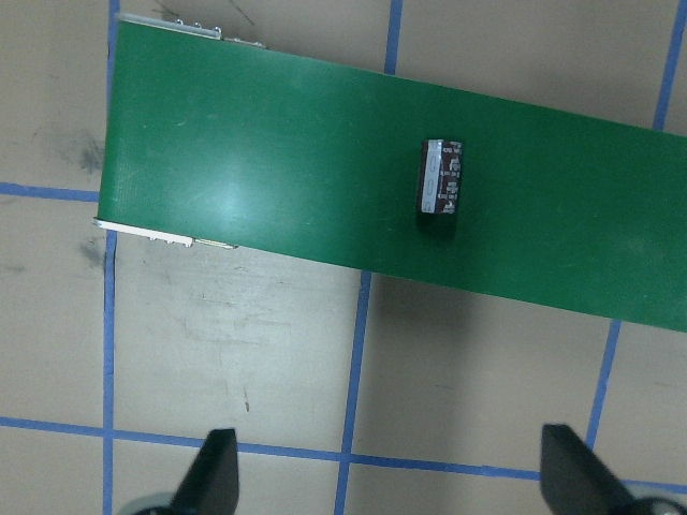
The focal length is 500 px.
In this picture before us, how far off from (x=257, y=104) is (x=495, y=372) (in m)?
0.33

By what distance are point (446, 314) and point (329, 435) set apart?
0.17 metres

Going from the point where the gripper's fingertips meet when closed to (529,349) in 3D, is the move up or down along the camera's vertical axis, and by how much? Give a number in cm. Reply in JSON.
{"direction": "down", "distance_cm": 3.1}

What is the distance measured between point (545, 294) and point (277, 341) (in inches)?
9.71

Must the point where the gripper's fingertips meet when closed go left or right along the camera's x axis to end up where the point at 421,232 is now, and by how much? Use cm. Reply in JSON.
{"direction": "right", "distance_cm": 4.6}

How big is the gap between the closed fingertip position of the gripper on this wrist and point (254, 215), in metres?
0.26

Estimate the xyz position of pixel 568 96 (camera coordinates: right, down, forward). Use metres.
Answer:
(0.194, -0.142, 0.437)

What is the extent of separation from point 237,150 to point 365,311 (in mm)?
191

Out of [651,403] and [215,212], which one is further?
[651,403]

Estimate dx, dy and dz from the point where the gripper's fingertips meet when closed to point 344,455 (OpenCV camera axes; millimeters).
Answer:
(-16, 142, 339)

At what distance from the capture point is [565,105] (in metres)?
0.44

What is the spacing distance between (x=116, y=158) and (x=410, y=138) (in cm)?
22.7

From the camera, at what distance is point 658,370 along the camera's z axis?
1.578 ft

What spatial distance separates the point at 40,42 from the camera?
0.43 meters

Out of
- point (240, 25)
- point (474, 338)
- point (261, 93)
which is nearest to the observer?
point (261, 93)

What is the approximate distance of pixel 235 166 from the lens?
1.262ft

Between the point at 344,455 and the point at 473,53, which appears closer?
the point at 473,53

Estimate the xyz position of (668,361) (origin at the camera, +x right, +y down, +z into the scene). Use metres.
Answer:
(0.310, 0.101, 0.479)

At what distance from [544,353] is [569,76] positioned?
0.838 ft

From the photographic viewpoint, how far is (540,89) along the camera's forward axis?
1.431 feet

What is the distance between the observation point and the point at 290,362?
0.48m

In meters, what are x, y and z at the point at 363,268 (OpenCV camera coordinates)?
(0.012, 0.010, 0.397)

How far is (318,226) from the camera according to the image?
15.43 inches

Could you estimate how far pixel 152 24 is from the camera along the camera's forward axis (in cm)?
36.4

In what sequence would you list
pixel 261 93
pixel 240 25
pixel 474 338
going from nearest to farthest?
pixel 261 93
pixel 240 25
pixel 474 338

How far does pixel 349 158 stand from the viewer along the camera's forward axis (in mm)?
383

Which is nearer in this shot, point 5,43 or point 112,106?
point 112,106
